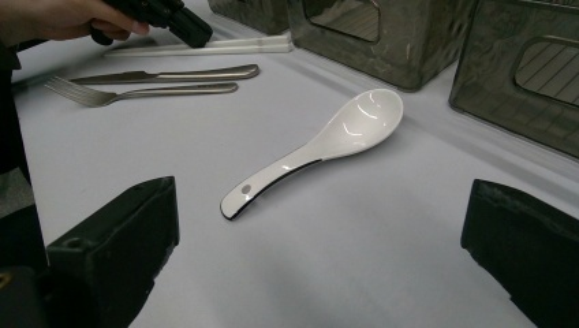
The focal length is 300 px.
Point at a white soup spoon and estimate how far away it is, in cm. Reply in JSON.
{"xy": [321, 148], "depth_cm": 19.4}
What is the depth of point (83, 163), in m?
0.24
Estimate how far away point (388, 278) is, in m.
0.14
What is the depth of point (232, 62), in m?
0.31
